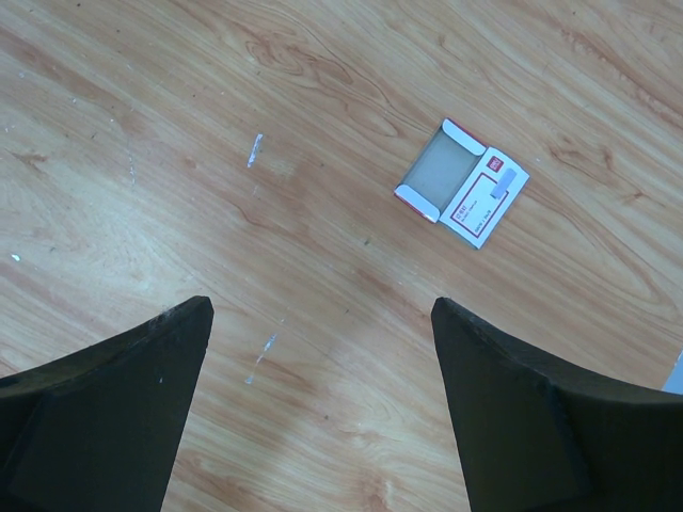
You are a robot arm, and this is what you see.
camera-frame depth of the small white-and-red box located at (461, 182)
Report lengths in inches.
12.3 inches

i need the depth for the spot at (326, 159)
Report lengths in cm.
31.1 centimeters

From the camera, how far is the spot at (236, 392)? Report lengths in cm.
30.8 centimeters

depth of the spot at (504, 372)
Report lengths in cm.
8.8 centimeters

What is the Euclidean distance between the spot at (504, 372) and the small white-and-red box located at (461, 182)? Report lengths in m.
0.245 meters

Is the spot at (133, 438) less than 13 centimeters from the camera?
yes

